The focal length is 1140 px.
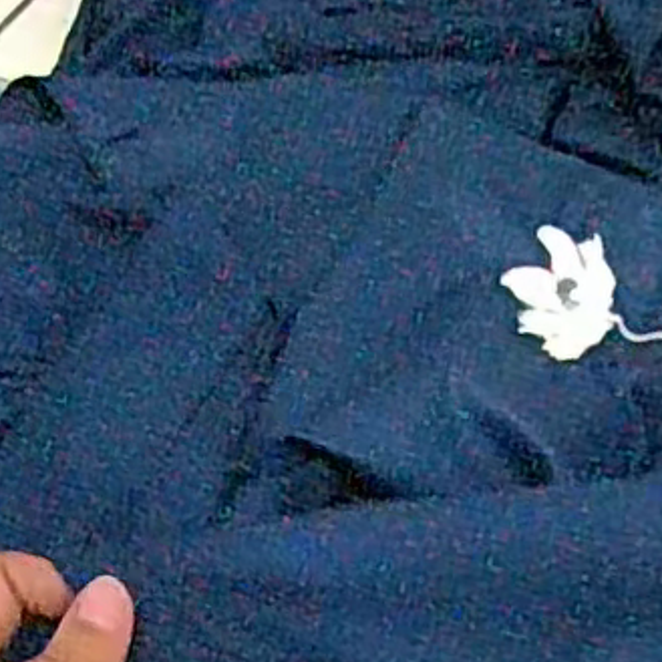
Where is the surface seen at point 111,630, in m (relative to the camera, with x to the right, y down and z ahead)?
(-0.058, 0.079, 0.294)

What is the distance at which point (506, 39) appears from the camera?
0.565 m

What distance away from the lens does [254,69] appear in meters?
0.561

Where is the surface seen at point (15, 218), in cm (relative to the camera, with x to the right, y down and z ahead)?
(-13.3, -4.7, 46.6)

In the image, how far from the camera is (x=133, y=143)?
1.652 ft

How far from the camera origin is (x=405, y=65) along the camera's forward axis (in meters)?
0.556

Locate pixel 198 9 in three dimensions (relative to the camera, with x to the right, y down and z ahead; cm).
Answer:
(-7.1, -17.3, 60.3)

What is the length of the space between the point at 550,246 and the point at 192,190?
0.150m

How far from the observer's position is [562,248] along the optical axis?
0.463m

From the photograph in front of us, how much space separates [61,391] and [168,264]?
68mm

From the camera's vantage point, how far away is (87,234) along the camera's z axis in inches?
18.23

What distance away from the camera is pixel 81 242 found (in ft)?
1.510

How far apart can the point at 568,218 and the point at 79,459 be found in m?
0.219

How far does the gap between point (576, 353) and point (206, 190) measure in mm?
167

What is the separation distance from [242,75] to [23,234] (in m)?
0.153

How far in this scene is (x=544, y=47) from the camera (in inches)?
21.84

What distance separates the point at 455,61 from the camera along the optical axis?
557 mm
